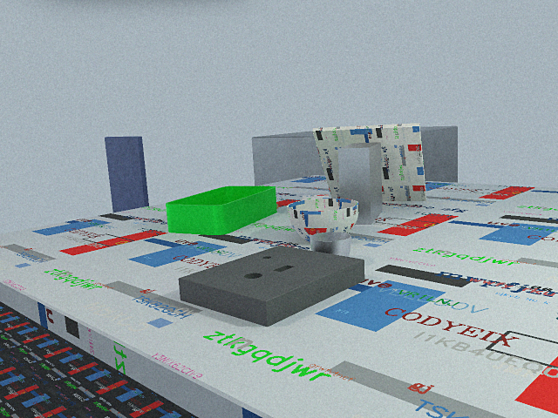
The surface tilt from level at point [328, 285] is 90°.
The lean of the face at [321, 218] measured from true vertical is 6°.
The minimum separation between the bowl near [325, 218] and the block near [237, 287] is 8 cm.
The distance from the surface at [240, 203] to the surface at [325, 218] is 20 cm.
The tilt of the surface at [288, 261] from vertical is 89°.
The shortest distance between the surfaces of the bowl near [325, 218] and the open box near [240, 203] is 11 cm.
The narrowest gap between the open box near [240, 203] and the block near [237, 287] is 20 cm.
